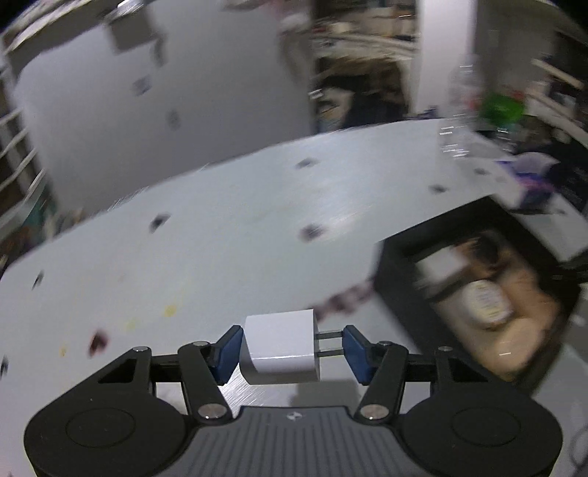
I'm trying to tell which is farther from the camera, pixel x=340, y=173 or pixel x=228, y=110.
pixel x=228, y=110
Which is closest to the camera between pixel x=251, y=149 and pixel x=224, y=75?
pixel x=224, y=75
How far from the camera would you say pixel x=404, y=208 is? Use inches.
14.0 inches
camera-to-pixel x=509, y=351 minus camera-to-pixel x=475, y=388? Use inches.
4.5 inches
